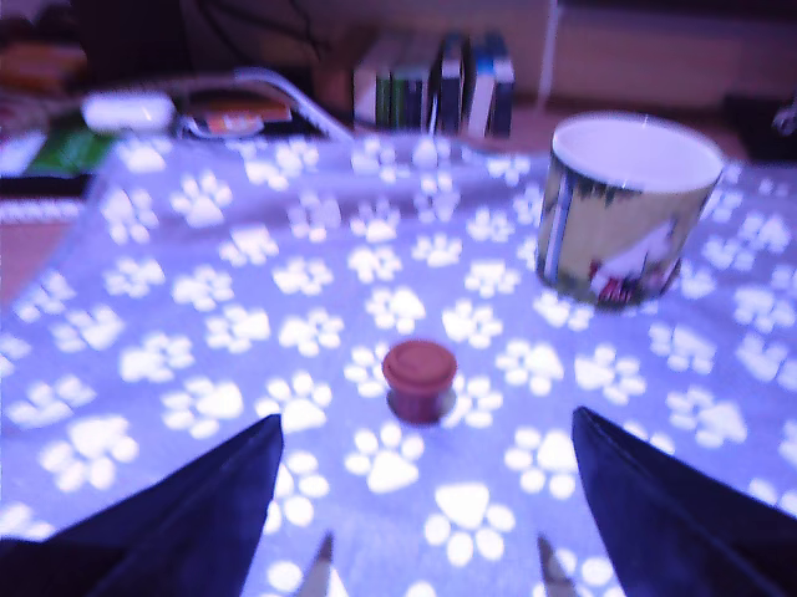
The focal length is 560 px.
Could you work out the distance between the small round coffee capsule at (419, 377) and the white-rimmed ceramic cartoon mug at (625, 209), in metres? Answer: 0.130 m.
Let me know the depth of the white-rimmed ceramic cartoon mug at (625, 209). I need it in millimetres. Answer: 266 mm.
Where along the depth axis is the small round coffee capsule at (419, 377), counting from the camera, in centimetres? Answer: 22.5 cm.
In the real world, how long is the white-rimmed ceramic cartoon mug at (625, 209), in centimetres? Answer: 11.0 cm.
